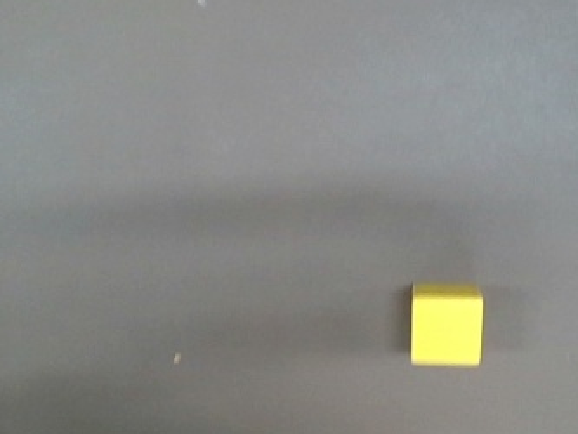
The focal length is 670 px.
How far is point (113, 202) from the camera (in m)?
0.525
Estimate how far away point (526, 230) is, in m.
0.514
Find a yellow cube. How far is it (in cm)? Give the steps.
Pixel: (446, 335)
Endpoints: (412, 324), (481, 324)
Size in the image = 481 - 412 = 69 px
Physical size: about 4.9 cm
Depth = focal length * physical size / size in the image = 670 * 4.9 / 69 = 47.6 cm
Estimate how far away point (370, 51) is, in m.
0.493
